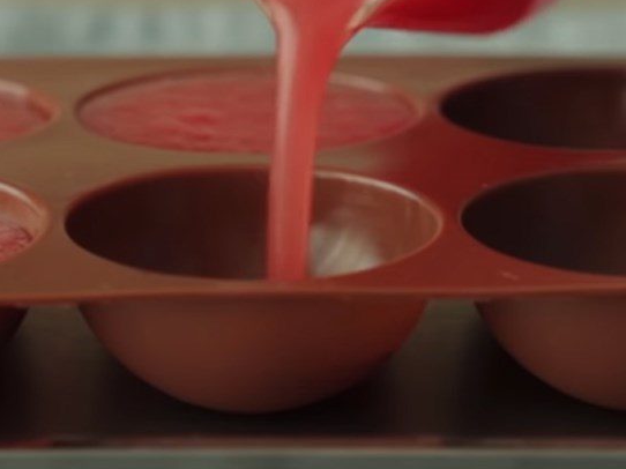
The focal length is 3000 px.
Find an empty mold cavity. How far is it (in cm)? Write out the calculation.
Location: (237, 223)
Opposite edges: (67, 223), (438, 223)
Size in the image = 438 − 67 = 371 px
Physical size ≈ 7.0 cm
Depth = focal length × physical size ÷ size in the image = 3000 × 7.0 ÷ 371 = 56.6 cm
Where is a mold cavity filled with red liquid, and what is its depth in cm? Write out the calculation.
Location: (235, 112)
Opposite edges: (80, 112), (417, 112)
Size in the image = 417 − 80 = 337 px
Physical size ≈ 7.0 cm
Depth = focal length × physical size ÷ size in the image = 3000 × 7.0 ÷ 337 = 62.3 cm
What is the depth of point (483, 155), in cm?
57.4
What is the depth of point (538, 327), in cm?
51.8
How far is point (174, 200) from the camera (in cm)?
57.0
